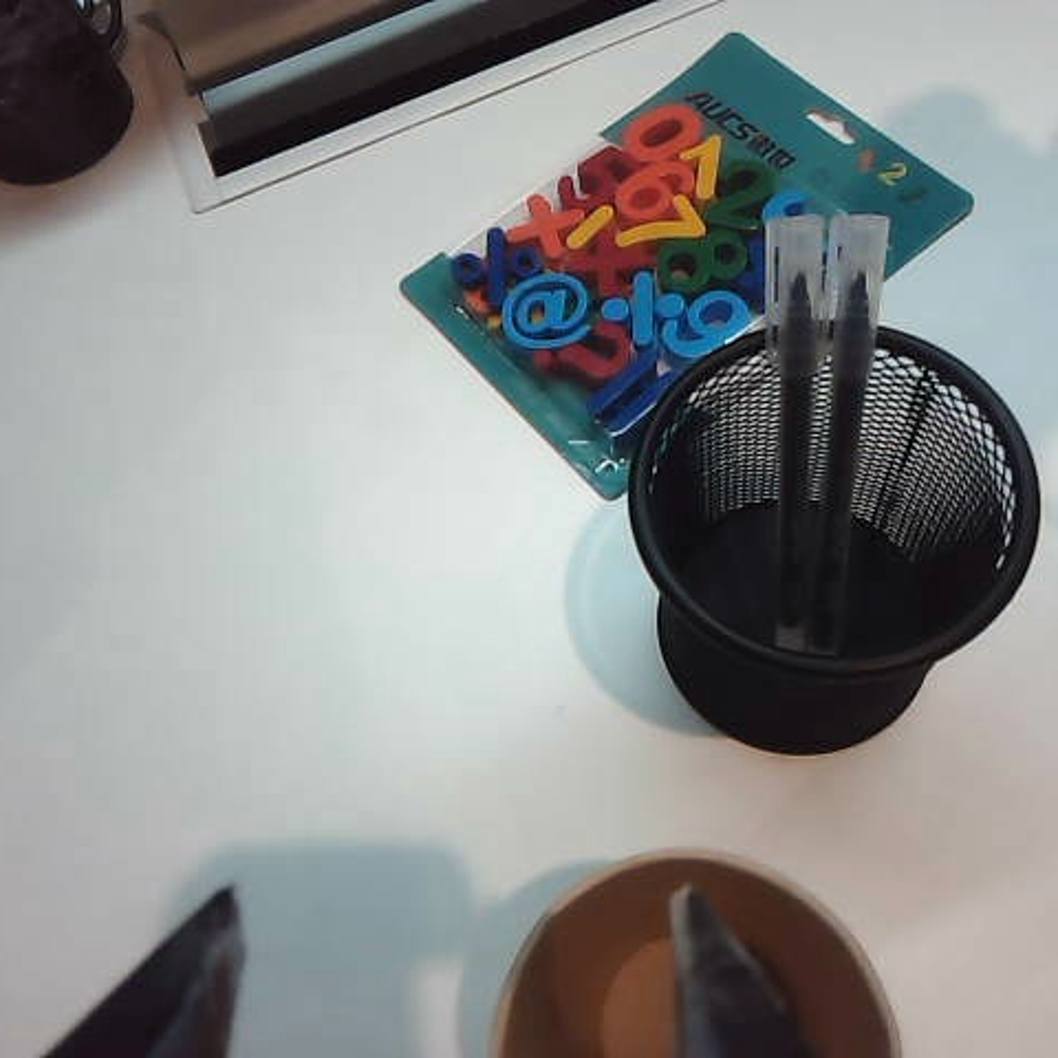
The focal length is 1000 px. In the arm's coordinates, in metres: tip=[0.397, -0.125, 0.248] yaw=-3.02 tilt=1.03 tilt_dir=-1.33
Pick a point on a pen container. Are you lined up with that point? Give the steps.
Pen container: pixel (792, 702)
Where the gripper would land if lowered straight down: (663, 1039)
Gap right in the image ≈ 0.042 m
Gap up in the image ≈ 0.080 m
Image right, in the arm's axes = (cos(yaw), sin(yaw)) = (cos(-3.02), sin(-3.02)) = (-0.993, -0.121)
Image up, in the arm's axes = (-sin(yaw), cos(yaw)) = (0.121, -0.993)
Move = gap right * image right + gap up * image up = 0.042 * (-0.993, -0.121) + 0.080 * (0.121, -0.993) = (-0.032, -0.085) m
Target = tip + move = (0.397, -0.125) + (-0.032, -0.085) = (0.365, -0.210) m
Distance to move = sqrt((-0.032)^2 + (-0.085)^2) = 0.091 m
Lined up (within 0.02 m)? 0.091 >= 0.02, so no
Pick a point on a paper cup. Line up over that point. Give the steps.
Paper cup: pixel (587, 1003)
Where the gripper would land if lowered straight down: (663, 1039)
Gap right in the image ≈ -0.015 m
Gap up in the image ≈ 0.007 m
Image right, in the arm's axes = (cos(yaw), sin(yaw)) = (cos(-3.02), sin(-3.02)) = (-0.993, -0.121)
Image up, in the arm's axes = (-sin(yaw), cos(yaw)) = (0.121, -0.993)
Move = gap right * image right + gap up * image up = -0.015 * (-0.993, -0.121) + 0.007 * (0.121, -0.993) = (0.016, -0.005) m
Target = tip + move = (0.397, -0.125) + (0.016, -0.005) = (0.413, -0.130) m
Distance to move = sqrt(0.016^2 + (-0.005)^2) = 0.017 m
Lined up to begin with (within 0.02 m)? 0.017 < 0.02, so yes
